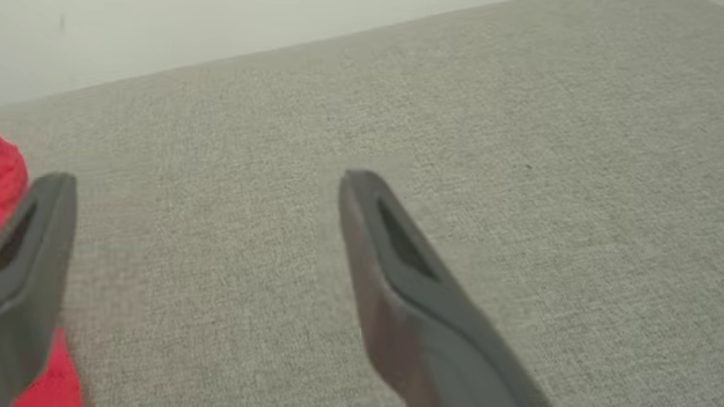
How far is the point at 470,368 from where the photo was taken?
3.06 inches

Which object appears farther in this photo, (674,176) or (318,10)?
(318,10)

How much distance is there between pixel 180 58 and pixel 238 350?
1.319 ft

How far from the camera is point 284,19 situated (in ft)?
1.822

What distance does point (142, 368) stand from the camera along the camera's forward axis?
8.13 inches

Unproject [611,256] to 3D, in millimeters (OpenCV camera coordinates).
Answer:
(82, 17, 242)

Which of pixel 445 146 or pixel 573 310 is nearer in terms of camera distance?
pixel 573 310

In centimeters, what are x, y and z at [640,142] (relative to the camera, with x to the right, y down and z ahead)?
(11.2, -2.5, 29.5)

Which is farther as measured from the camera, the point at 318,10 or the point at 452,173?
the point at 318,10

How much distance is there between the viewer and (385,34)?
424mm

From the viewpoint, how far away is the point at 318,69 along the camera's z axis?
380 mm

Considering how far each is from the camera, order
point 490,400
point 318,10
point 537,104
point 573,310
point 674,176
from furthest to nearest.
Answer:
point 318,10
point 537,104
point 674,176
point 573,310
point 490,400

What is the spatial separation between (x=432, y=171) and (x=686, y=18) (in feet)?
0.708

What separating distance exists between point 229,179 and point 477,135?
0.111 metres

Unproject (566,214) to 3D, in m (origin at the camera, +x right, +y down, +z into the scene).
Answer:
(0.073, 0.004, 0.260)

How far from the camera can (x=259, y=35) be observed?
0.558m

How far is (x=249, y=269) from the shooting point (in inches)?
9.40

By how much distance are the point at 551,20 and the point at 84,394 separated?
33.6cm

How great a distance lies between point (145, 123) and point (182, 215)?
9.2cm

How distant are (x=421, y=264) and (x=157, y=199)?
206mm

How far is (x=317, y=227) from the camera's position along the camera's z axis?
0.256 m

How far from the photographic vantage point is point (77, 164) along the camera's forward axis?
12.00 inches

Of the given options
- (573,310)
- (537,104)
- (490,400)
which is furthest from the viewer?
(537,104)
